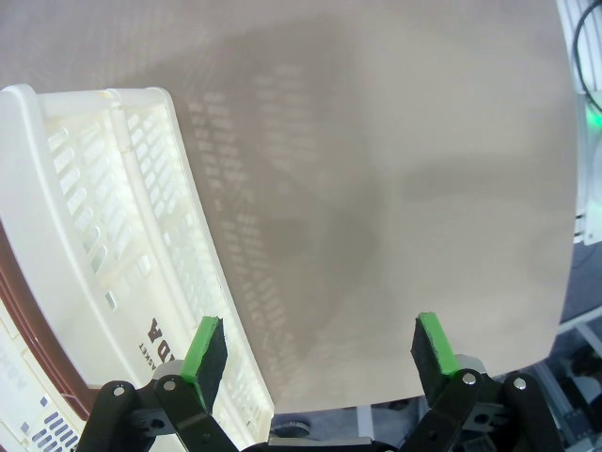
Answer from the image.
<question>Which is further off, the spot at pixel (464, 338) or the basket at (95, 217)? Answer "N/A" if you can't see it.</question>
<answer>the spot at pixel (464, 338)</answer>
